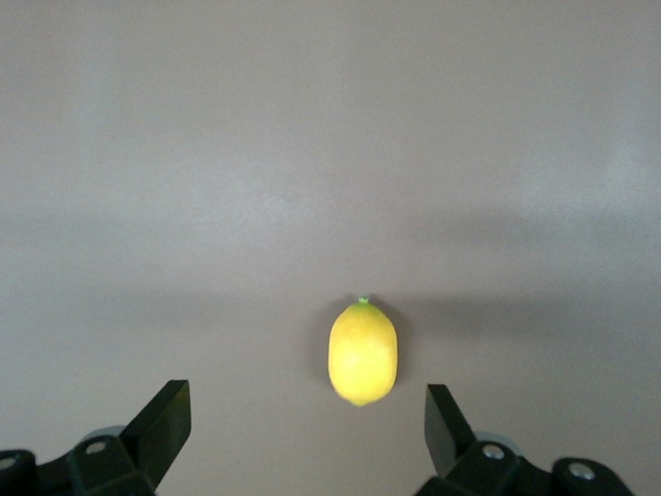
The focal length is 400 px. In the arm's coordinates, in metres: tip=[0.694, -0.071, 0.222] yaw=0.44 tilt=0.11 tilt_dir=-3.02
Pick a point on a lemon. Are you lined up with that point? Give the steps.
Lemon: at (364, 338)
Spot straight below the gripper: (345, 310)
Error right in the image ≈ 0.017 m
Error up in the image ≈ -0.019 m
Image right, in the arm's axes = (cos(yaw), sin(yaw)) = (cos(0.44), sin(0.44)) = (0.905, 0.426)
Image up, in the arm's axes = (-sin(yaw), cos(yaw)) = (-0.426, 0.905)
Move = error right × image right + error up × image up = 0.017 × (0.905, 0.426) + (-0.019) × (-0.426, 0.905) = (0.023, -0.010) m
Goal = tip + move = (0.694, -0.071) + (0.023, -0.010) = (0.717, -0.081) m
Length of the move = √(0.023² + (-0.010)²) = 0.025 m
Lined up (within 0.02 m)? 0.025 ≥ 0.02, so no
